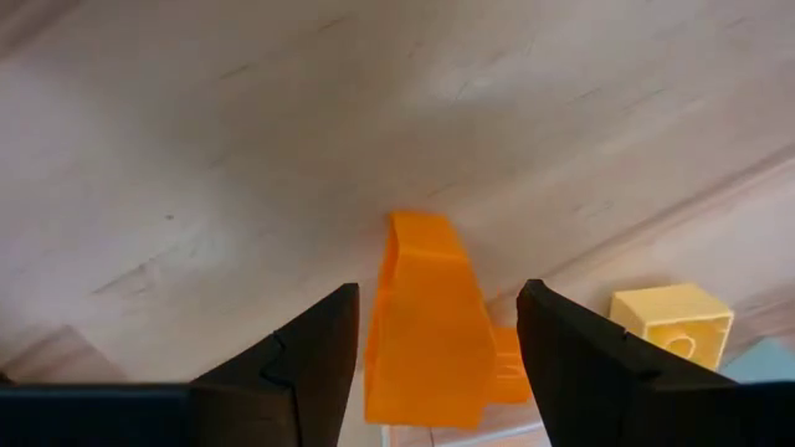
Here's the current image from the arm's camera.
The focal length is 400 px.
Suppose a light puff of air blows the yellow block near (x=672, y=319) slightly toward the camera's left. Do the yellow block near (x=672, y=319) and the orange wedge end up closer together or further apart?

Closer together

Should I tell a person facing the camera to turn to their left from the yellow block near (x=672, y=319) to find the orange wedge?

No

